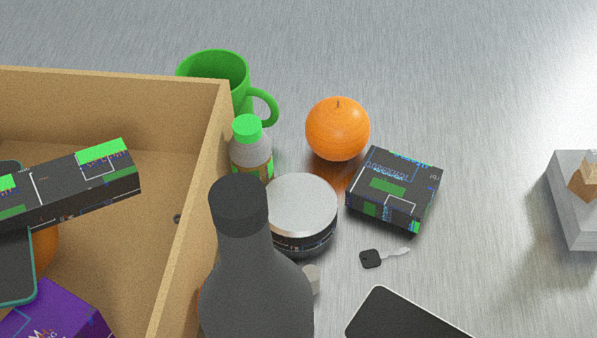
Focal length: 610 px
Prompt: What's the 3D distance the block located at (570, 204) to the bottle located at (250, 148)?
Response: That's roughly 33.3 centimeters.

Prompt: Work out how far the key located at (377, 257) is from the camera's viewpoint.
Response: 62.9 centimeters or so.

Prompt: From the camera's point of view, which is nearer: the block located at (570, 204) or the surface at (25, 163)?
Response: The closer one is the block located at (570, 204).

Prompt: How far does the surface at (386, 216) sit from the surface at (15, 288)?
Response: 36.3 centimeters or so.

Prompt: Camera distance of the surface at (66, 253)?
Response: It's 64.2 centimeters away.

